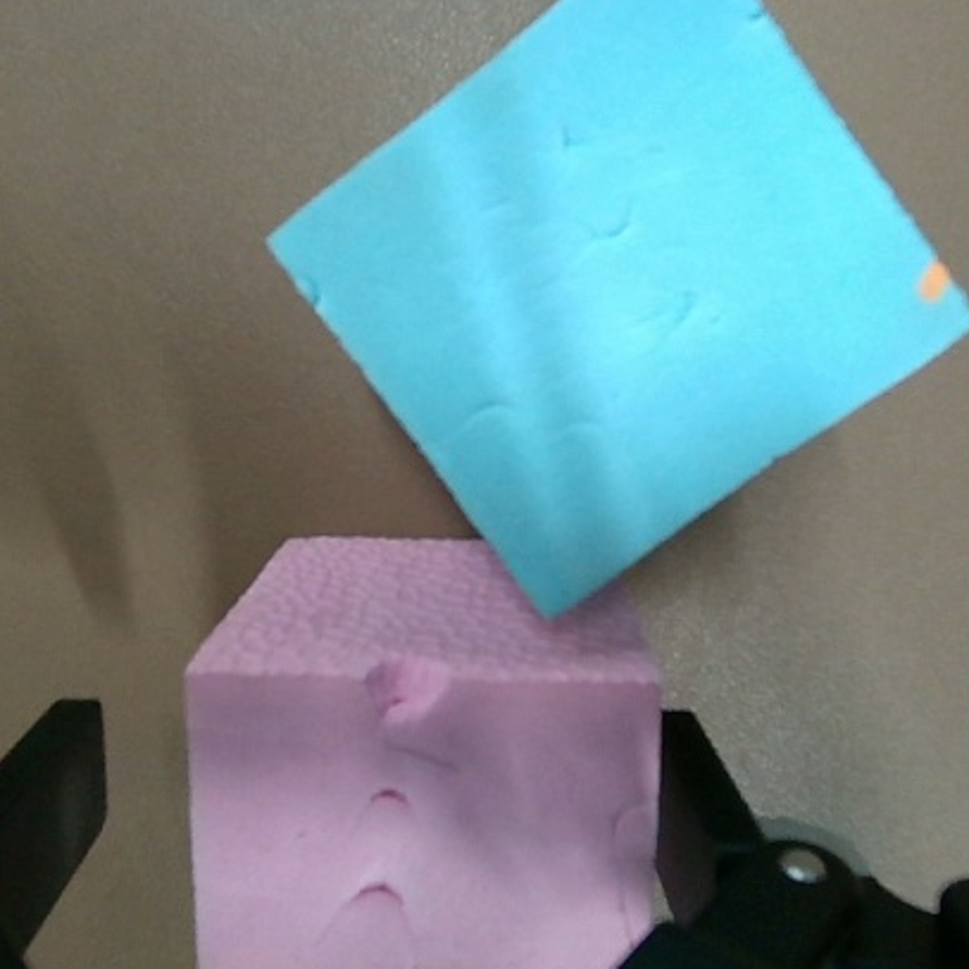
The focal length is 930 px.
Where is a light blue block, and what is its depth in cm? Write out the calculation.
Pixel: (629, 267)
Edge pixels: (402, 421), (834, 112)
Apparent span = √((834 − 402)² + (421 − 112)²) = 531 px
True span ≈ 6.0 cm
Distance from the camera = focal length × true span ÷ apparent span = 930 × 6.0 ÷ 531 = 10.5 cm
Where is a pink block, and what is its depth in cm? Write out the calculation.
Pixel: (422, 760)
Edge pixels: (191, 753), (658, 753)
Apparent span = 658 − 191 = 467 px
True span ≈ 6.0 cm
Distance from the camera = focal length × true span ÷ apparent span = 930 × 6.0 ÷ 467 = 11.9 cm
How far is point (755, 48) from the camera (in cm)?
10.3
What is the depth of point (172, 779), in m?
0.185
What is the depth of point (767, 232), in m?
0.105
